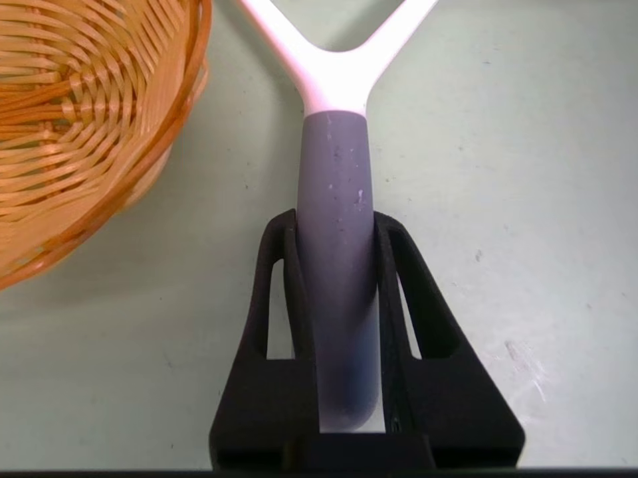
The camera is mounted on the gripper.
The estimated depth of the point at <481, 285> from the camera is 143 mm.
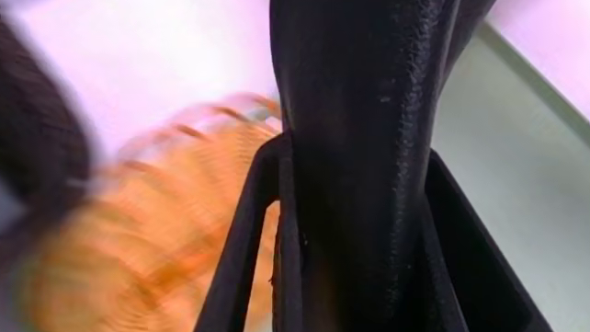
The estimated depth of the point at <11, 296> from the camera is 332 mm.
